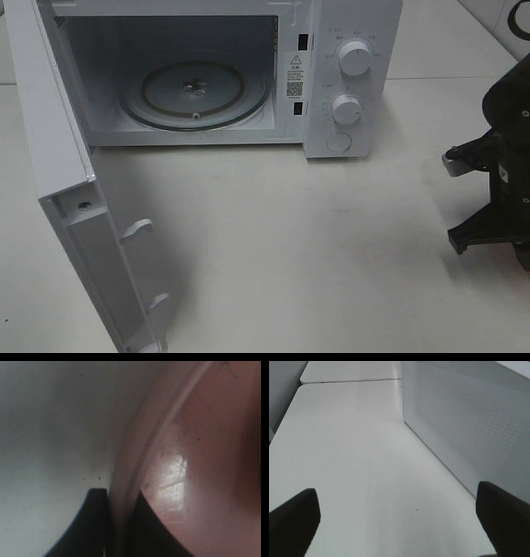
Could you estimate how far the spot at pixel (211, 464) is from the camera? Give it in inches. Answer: 5.8
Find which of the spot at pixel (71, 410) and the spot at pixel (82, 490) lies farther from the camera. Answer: spot at pixel (82, 490)
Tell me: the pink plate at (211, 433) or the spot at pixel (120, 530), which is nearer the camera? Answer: spot at pixel (120, 530)
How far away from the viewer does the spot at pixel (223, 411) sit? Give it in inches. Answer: 5.5
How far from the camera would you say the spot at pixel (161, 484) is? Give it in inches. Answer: 5.5
